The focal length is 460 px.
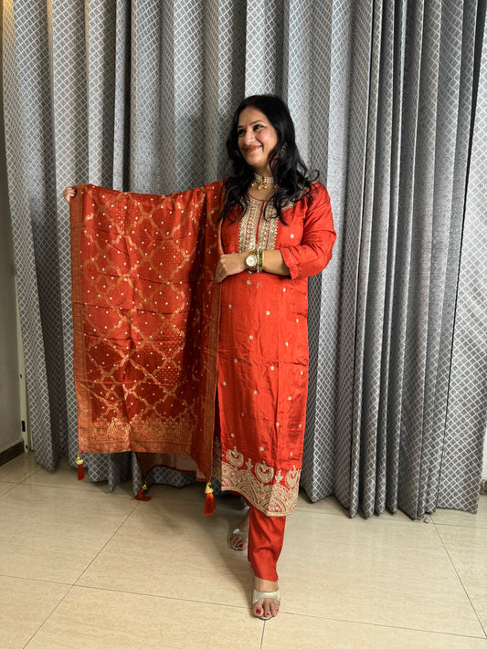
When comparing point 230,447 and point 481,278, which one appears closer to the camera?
point 230,447

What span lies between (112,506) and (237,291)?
118cm

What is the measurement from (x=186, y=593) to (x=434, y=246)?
161 centimetres

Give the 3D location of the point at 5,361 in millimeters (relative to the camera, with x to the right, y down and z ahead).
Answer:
(-1266, 200, 2461)

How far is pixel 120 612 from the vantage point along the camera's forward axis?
1.40m

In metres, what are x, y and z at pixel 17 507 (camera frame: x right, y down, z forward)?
(-0.98, 0.79, 2.00)

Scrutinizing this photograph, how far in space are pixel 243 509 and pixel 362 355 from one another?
0.88 m

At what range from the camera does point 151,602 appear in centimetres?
145

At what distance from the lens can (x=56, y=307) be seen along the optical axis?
2.29m

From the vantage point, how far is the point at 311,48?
6.16 feet

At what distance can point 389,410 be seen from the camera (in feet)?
6.59

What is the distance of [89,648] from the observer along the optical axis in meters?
1.27

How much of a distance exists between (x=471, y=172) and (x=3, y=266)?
2.26m

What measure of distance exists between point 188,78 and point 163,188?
0.47m

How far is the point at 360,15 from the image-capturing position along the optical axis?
71.3 inches

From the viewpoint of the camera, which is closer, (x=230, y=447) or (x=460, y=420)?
(x=230, y=447)

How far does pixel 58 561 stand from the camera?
1.63 metres

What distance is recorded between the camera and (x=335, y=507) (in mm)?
2072

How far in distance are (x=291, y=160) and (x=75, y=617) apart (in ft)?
5.18

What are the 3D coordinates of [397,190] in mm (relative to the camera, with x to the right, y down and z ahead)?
(616, -539, 1852)
